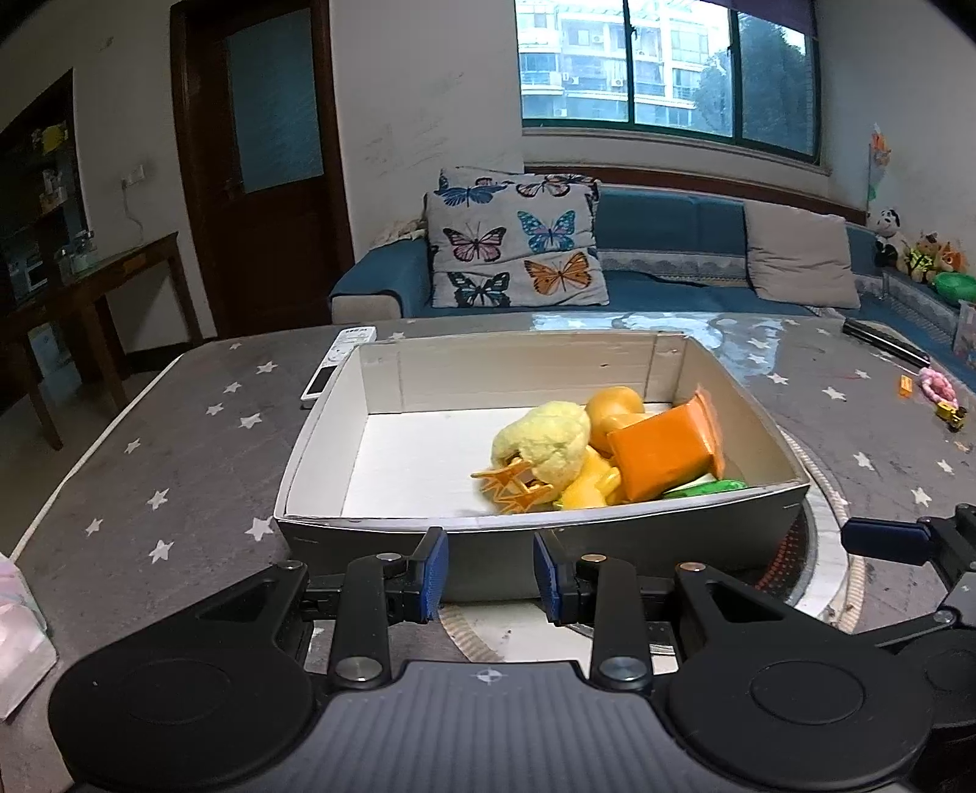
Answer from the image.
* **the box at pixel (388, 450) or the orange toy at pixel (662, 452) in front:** The orange toy.
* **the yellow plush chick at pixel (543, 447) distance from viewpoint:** 25.0 cm.
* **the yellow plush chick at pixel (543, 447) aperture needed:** 4.8 cm.
